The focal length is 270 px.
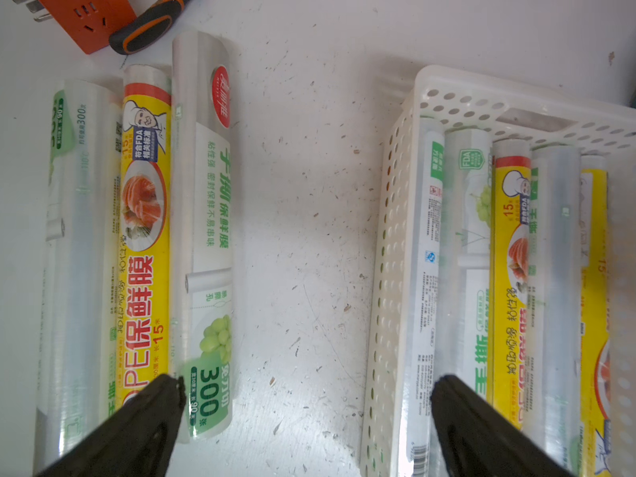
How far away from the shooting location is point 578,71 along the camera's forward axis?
0.34 metres

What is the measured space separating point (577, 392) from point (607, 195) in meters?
0.18

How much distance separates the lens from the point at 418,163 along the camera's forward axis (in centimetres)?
23.1

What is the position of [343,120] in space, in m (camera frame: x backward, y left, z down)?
(-0.282, -0.026, -0.117)

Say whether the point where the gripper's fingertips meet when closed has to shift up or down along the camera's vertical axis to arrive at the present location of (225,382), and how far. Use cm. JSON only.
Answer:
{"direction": "down", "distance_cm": 5.4}

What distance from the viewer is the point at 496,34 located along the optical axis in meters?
0.33

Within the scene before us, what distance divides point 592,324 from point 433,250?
17.8 centimetres

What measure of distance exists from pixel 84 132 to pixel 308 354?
25.3cm

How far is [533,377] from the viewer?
24.8 cm

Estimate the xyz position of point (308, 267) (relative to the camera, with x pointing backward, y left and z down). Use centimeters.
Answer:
(-26.0, 1.0, 2.7)

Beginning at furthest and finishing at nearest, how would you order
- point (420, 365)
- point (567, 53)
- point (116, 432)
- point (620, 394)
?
point (567, 53), point (620, 394), point (420, 365), point (116, 432)

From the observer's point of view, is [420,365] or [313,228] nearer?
[420,365]

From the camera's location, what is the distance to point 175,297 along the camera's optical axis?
19.9 cm

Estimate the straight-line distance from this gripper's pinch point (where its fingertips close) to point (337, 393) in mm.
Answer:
180

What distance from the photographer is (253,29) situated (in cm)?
27.7

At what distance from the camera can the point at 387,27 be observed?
0.996 feet

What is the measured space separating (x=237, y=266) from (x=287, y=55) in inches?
8.36

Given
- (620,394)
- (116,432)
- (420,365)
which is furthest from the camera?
(620,394)

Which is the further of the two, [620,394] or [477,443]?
[620,394]

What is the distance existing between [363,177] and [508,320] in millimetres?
182

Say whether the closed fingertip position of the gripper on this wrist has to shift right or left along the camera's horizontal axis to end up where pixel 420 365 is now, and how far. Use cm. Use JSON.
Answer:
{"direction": "right", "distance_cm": 8.3}

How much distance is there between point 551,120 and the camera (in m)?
0.25

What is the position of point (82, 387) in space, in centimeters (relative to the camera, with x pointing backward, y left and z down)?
(-18.2, 16.7, 9.9)

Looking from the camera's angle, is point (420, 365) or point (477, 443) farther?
point (420, 365)

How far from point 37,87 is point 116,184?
0.13 meters

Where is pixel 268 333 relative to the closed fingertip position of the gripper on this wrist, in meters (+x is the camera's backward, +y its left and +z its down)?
(-0.152, 0.042, 0.033)

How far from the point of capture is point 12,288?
0.22 metres
